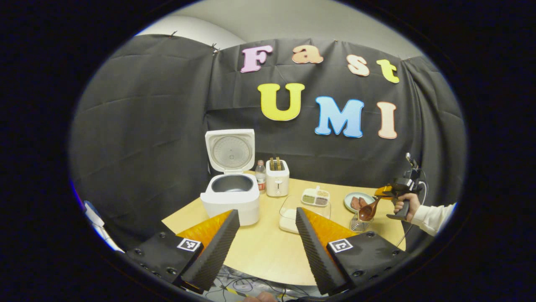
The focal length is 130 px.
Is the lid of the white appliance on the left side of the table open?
Yes, its lid is standing open.
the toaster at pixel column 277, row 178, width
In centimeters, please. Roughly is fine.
13cm
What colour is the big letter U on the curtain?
The letter U is yellow.
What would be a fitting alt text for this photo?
Fisheye view past two orange-and-black gripper fingers toward a table of kitchen items, with colourful letters on a dark curtain behind.
